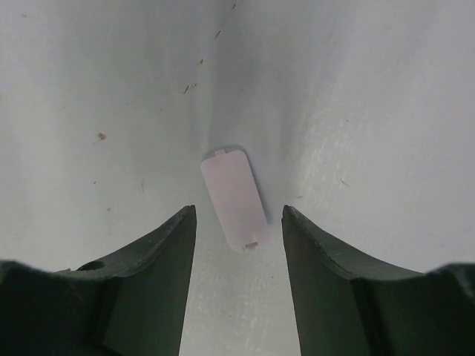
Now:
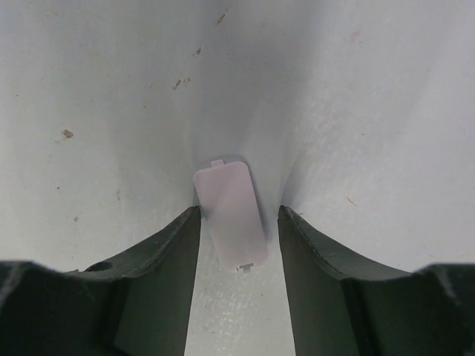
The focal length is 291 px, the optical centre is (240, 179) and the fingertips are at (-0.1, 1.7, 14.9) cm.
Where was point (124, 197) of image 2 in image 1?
[147, 188]
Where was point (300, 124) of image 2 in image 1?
[291, 115]
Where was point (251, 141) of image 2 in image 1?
[249, 132]
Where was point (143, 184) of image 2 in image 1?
[162, 175]
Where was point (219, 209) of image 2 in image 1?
[225, 195]
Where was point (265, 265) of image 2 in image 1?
[271, 246]
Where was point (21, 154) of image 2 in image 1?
[66, 156]
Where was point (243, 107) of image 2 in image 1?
[240, 104]
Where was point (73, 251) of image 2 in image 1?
[107, 238]
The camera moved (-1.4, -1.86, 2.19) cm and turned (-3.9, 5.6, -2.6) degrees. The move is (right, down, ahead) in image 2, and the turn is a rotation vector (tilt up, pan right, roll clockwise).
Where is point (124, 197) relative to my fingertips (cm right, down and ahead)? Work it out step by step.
In image 1: (147, 188)
Lens distortion: small
Without the rotation = (147, 188) rotated by (3.9, -5.6, 2.6) degrees = (115, 163)
Shift in y = 163 − 197 = -34 px
Pixels from centre = 163 − 179 = -16 px
Depth = (focal length × move down − pixels from centre × move ahead) / shift = (291 × (-1.86) − (-16) × 2.19) / (-34) = (-541.26 − (-35.04)) / (-34) = -506.22 / (-34) = 14.9 cm
Right of the camera = (x − centre x) × depth / focal length = (124 − 240) × 14.9 / 291 = -5.9 cm
Down from the camera = (y − centre y) × depth / focal length = (197 − 179) × 14.9 / 291 = 0.9 cm
Offset = (right, down, depth) − fingertips = (-5.9, 0.9, 14.9) − (-0.1, 1.7, 14.9) = (-5.8, -0.8, 0.0) cm
Would closing now pinch that exact spot? no
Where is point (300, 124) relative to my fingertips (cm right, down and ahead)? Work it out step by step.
In image 1: (291, 115)
Lens distortion: small
Without the rotation = (291, 115) rotated by (3.9, -5.6, 2.6) degrees = (266, 97)
Shift in x = 266 − 300 = -34 px
Pixels from centre = 266 − 240 = 26 px
Depth = (focal length × move right − pixels from centre × move ahead) / shift = (291 × (-1.4) − 26 × 2.19) / (-34) = (-407.4 − 56.94) / (-34) = -464.34 / (-34) = 13.7 cm
Right of the camera = (x − centre x) × depth / focal length = (300 − 240) × 13.7 / 291 = 2.8 cm
Down from the camera = (y − centre y) × depth / focal length = (124 − 179) × 13.7 / 291 = -2.6 cm
Offset = (right, down, depth) − fingertips = (2.8, -2.6, 13.7) − (-0.1, 1.7, 14.9) = (2.9, -4.3, -1.2) cm
Would closing now pinch that exact spot? no
